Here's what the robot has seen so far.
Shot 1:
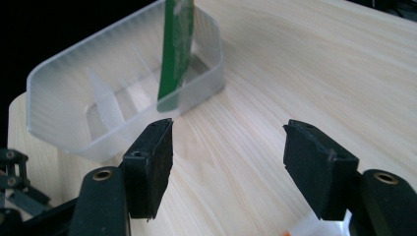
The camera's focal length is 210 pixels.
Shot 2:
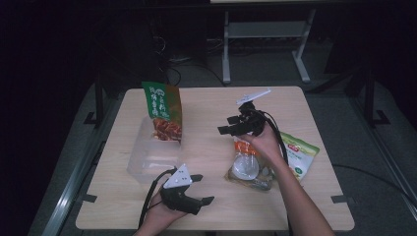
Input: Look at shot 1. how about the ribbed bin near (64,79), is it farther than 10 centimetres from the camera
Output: Yes
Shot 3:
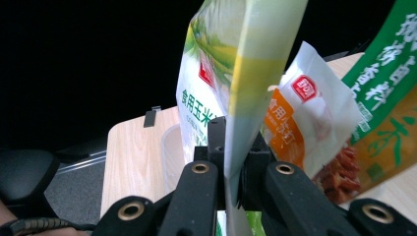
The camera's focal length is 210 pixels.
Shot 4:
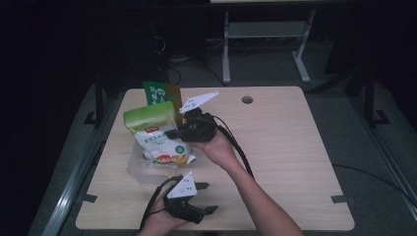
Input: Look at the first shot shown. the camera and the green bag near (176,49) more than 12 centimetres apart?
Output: Yes
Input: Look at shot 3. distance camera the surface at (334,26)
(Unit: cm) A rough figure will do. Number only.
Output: 109
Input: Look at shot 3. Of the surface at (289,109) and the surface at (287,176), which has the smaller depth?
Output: surface at (287,176)
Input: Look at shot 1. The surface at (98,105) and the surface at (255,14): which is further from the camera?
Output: surface at (255,14)
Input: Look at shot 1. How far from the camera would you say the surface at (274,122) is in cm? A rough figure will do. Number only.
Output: 26
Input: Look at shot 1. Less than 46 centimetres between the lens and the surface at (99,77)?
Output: Yes
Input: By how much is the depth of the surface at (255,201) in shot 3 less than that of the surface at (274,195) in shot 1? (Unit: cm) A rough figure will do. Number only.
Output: 14
